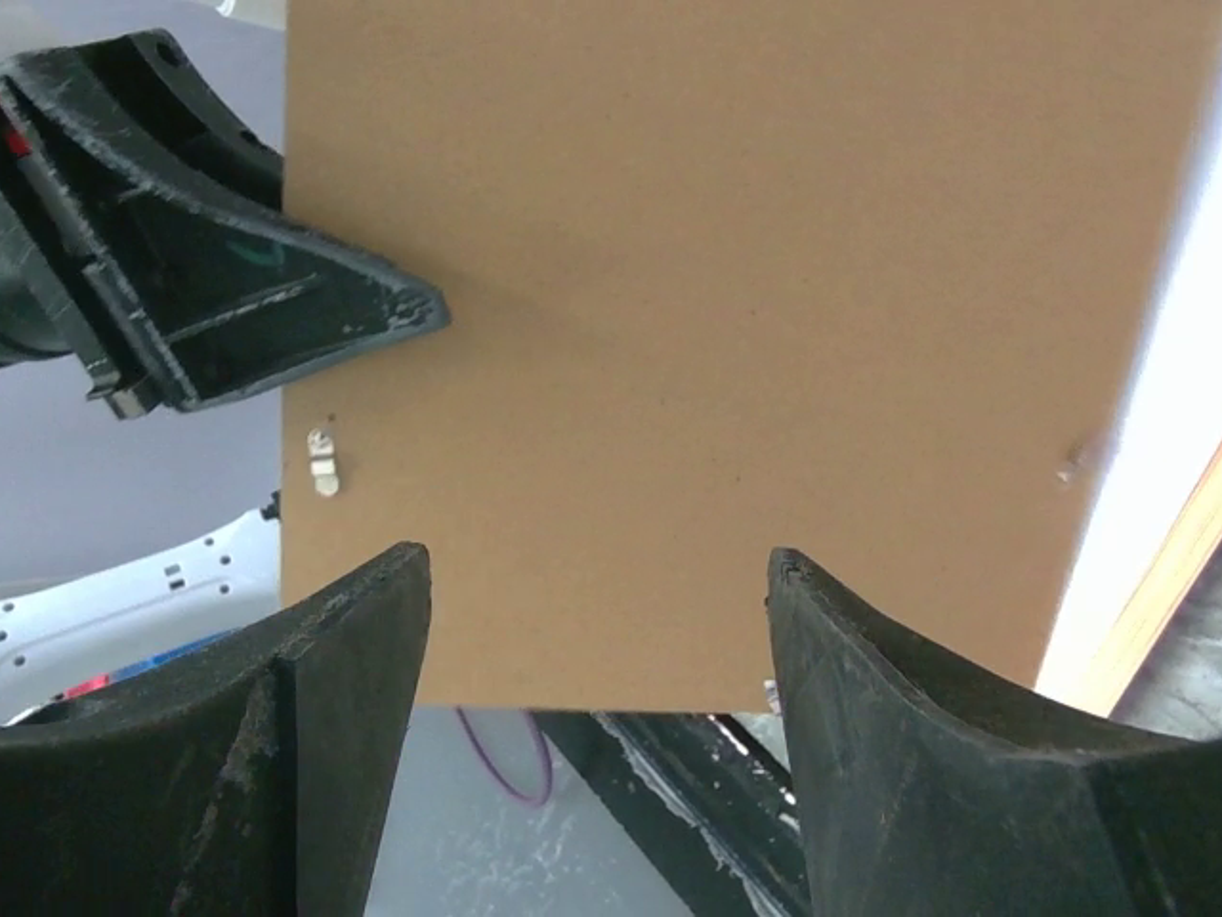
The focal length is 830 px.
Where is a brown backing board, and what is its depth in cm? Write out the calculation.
Location: (783, 220)
Opposite edges: (375, 355), (1131, 355)
Size in the image = 1131 - 375 = 756 px
True size ~ 25.5 cm
Distance from the camera = focal length * true size / size in the image = 830 * 25.5 / 756 = 28.0 cm
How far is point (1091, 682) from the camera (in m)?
0.340
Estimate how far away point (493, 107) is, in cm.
24.1
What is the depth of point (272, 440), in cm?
83.5
